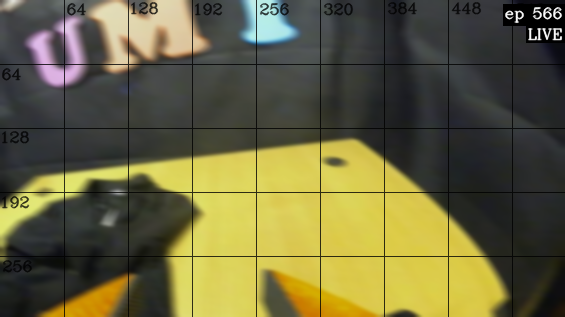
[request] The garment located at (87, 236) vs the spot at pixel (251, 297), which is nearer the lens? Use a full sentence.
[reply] In the comparison between the garment located at (87, 236) and the spot at pixel (251, 297), the closer to the camera is the spot at pixel (251, 297).
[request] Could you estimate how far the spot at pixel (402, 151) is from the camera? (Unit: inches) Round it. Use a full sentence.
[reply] The spot at pixel (402, 151) sits 36in from the camera.
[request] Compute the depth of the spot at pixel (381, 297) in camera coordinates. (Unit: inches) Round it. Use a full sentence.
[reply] Looking through the camera, the spot at pixel (381, 297) is about 10in away.
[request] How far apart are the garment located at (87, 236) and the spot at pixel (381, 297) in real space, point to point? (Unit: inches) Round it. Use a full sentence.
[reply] Measured in 3D, the distance from the garment located at (87, 236) to the spot at pixel (381, 297) is 18in.
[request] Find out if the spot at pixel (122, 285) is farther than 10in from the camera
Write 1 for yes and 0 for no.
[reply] 0
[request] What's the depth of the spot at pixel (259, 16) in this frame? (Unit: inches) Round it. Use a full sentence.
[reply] From the viewpoint of this photo, the spot at pixel (259, 16) is 27in away.
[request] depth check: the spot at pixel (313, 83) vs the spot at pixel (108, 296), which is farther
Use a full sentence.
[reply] Of the spot at pixel (313, 83) and the spot at pixel (108, 296), the camera is farther from the spot at pixel (313, 83).
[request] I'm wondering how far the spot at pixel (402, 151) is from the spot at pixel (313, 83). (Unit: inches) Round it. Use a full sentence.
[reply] The real-world distance between the spot at pixel (313, 83) and the spot at pixel (402, 151) is approximately 17in.
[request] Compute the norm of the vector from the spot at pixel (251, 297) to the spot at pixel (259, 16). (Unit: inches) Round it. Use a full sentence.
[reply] In the real scene, the spot at pixel (251, 297) and the spot at pixel (259, 16) are separated by 32in, point to point.
